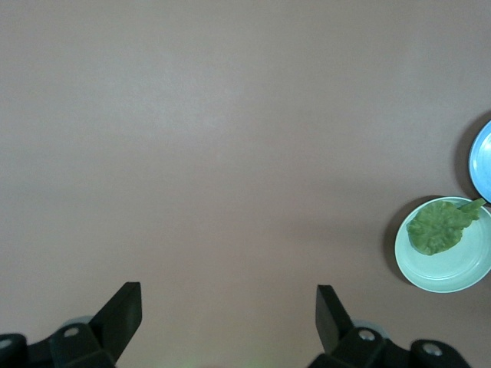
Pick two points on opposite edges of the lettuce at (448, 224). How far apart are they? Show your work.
Actual size ≈ 9.9 cm
Edges: (426, 204), (462, 236)
Size in pixels = √((462 − 426)² + (236 − 204)²) = 48 px
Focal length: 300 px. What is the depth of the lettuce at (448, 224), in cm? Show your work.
Distance from the camera = focal length × actual size ÷ size in pixels = 300 × 9.9 ÷ 48 = 61.9 cm
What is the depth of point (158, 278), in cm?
65.7
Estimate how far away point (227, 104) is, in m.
0.58
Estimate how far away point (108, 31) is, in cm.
57.5
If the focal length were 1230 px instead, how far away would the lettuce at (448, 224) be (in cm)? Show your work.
Distance from the camera = focal length × actual size ÷ size in pixels = 1230 × 9.9 ÷ 48 = 253.7 cm
